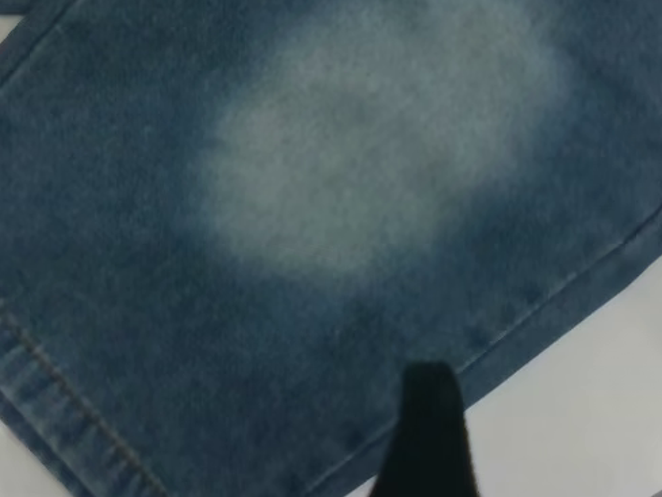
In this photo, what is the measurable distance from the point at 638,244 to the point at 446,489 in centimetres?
25.3

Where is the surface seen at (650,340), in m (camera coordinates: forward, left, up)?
(0.322, -0.123, -0.036)

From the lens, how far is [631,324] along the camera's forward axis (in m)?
0.321

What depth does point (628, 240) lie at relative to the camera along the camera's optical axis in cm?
31.9

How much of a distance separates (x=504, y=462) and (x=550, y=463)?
0.71 inches

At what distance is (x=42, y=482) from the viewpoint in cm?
27.5

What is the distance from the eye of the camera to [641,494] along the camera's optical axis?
0.316 metres

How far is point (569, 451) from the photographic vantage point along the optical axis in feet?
1.024

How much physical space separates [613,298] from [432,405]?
0.231 m

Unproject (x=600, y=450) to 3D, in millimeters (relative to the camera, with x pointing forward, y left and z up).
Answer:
(315, -101, -76)

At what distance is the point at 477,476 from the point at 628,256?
101 mm

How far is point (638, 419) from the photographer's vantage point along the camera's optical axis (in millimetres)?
319

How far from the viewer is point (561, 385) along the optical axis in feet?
1.030

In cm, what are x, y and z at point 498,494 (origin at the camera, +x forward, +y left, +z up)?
(30.5, -6.1, -9.0)

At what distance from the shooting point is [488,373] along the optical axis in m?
0.302

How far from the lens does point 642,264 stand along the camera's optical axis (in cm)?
32.0
